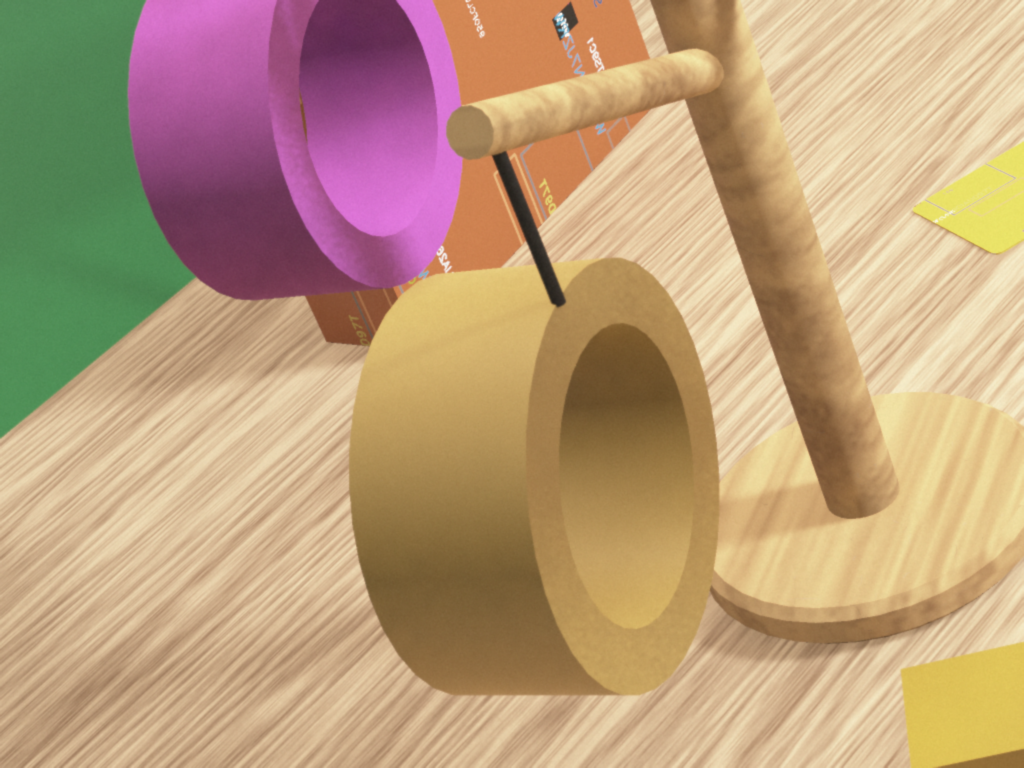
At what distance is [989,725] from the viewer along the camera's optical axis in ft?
1.979

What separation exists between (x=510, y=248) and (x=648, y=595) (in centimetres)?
35.8

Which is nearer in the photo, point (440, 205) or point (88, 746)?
point (440, 205)

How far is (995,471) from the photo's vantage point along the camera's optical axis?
28.59 inches

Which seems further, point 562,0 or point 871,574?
point 562,0

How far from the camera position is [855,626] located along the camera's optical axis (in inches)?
27.53

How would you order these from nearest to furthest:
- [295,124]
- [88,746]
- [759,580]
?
[295,124]
[759,580]
[88,746]

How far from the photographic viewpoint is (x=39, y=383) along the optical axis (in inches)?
112.18

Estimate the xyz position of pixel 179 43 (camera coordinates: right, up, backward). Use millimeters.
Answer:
(-94, 96, -686)

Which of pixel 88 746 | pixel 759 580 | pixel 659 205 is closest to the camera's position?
pixel 759 580

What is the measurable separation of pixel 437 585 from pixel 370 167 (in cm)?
21.7

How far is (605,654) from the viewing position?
587 mm

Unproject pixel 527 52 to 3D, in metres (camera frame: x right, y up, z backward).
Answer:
(0.006, 0.131, -0.964)

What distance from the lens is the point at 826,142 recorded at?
95.6 centimetres

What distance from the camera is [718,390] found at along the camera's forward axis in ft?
2.752

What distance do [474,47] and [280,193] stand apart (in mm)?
279

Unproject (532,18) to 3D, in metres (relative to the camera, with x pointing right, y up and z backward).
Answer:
(0.008, 0.145, -0.965)

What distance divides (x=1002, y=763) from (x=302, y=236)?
240 millimetres

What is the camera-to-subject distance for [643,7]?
1119 millimetres

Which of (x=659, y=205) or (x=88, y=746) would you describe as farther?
(x=659, y=205)

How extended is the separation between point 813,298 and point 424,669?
6.68 inches

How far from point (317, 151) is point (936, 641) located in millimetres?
245

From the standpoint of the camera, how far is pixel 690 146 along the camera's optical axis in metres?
0.992
